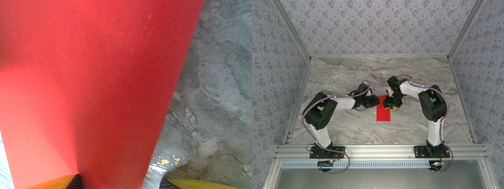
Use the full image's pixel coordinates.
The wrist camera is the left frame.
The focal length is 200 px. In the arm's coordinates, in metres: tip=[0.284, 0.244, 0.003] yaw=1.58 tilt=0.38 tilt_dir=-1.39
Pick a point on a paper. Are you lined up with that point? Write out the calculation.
Paper: pixel (87, 86)
Going straight down, the gripper lands at: (125, 182)
Offset right in the picture ≈ -0.014 m
Offset up in the picture ≈ 0.048 m
Picture right, in the arm's axes = (cos(yaw), sin(yaw)) = (cos(1.58), sin(1.58)) = (-0.009, 1.000)
Picture up, in the arm's axes = (-sin(yaw), cos(yaw)) = (-1.000, -0.009)
Move = offset right × picture right + offset up × picture up = -0.014 × (-0.009, 1.000) + 0.048 × (-1.000, -0.009) = (-0.048, -0.014) m
New position = tip + move = (0.284, 0.244) + (-0.048, -0.014) = (0.236, 0.230) m
Distance to move = √((-0.048)² + (-0.014)²) = 0.050 m
Lined up (within 0.02 m)? 0.050 ≥ 0.02, so no
